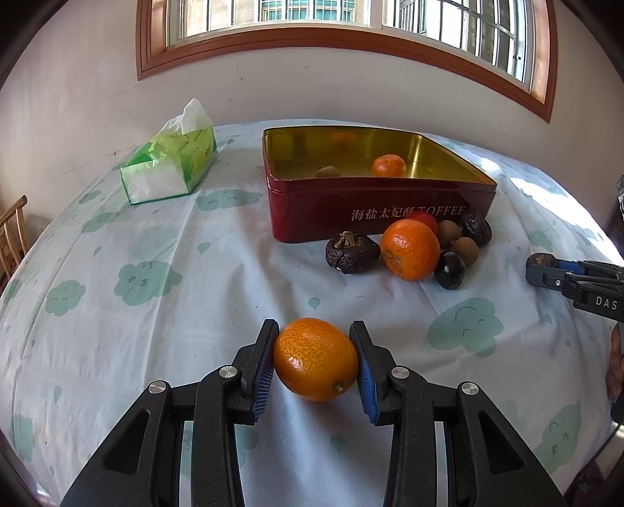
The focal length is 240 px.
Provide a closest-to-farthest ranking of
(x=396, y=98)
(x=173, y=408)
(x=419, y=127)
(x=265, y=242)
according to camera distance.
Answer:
(x=173, y=408) < (x=265, y=242) < (x=396, y=98) < (x=419, y=127)

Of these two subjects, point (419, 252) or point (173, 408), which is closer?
point (173, 408)

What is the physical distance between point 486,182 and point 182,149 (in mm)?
347

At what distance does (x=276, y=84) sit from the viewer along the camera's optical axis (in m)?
0.539

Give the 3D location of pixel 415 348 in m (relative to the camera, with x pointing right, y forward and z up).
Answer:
(0.058, 0.122, -0.048)

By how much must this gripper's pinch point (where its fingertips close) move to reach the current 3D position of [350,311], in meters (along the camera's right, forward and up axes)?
(0.022, 0.010, 0.007)

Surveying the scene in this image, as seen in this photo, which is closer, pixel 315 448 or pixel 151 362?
pixel 315 448

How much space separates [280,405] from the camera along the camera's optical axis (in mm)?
99

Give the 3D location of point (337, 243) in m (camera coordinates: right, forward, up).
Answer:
(0.016, 0.157, 0.013)

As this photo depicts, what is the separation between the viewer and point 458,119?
1.895 feet

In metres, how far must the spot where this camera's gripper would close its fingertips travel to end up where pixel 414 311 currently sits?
0.065

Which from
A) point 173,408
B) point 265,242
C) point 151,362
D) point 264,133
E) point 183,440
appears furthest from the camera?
point 264,133

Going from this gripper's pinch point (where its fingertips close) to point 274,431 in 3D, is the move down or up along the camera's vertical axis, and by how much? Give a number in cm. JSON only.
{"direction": "down", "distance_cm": 4.2}

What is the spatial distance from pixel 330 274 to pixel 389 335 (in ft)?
0.188

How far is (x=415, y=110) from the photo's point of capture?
1.901ft

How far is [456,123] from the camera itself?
1.925ft

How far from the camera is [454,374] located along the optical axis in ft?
0.355

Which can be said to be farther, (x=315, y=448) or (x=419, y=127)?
(x=419, y=127)

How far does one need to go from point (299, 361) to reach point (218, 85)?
76.6 cm

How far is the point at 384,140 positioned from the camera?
0.309 metres

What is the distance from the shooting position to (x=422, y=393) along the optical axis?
65 millimetres

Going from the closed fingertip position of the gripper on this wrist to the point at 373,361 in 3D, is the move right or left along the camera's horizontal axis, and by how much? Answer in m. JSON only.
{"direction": "right", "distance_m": 0.023}

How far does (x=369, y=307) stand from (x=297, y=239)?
0.076m

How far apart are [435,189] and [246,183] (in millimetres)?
199

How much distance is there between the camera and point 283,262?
0.550 feet

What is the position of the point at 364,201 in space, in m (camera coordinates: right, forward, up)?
(0.037, 0.170, 0.047)

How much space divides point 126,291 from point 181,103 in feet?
2.353
